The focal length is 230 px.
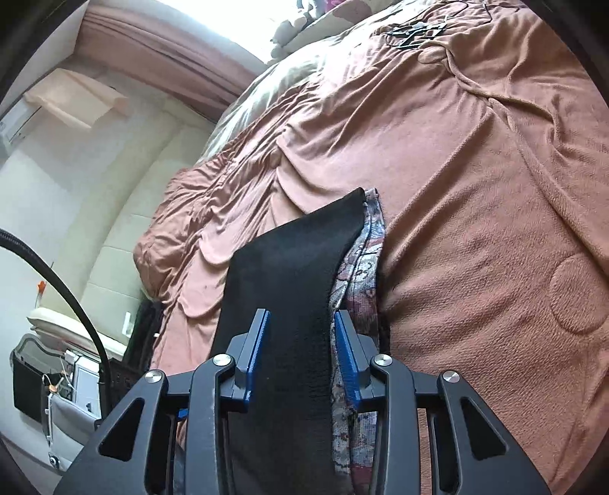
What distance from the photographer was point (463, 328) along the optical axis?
4.91 inches

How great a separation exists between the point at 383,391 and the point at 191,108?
1.728 meters

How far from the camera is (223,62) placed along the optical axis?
1026mm

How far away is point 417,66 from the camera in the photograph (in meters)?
0.277

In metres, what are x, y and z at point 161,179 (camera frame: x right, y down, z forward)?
(-0.821, -0.455, 1.195)

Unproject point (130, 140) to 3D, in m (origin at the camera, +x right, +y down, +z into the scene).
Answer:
(-1.076, -0.734, 1.103)

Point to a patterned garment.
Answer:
(362,266)

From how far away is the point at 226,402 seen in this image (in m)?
0.061

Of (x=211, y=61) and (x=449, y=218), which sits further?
(x=211, y=61)

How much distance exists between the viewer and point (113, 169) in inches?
40.18

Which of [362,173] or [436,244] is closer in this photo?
[436,244]

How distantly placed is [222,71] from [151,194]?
84.2cm

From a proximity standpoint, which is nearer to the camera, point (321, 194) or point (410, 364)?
point (410, 364)

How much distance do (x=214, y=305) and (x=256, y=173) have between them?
0.338 metres

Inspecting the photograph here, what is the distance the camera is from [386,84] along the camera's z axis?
0.308 meters

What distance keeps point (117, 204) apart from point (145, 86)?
821mm

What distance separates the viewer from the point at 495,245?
127 millimetres

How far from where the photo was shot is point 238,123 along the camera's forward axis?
2.811 feet
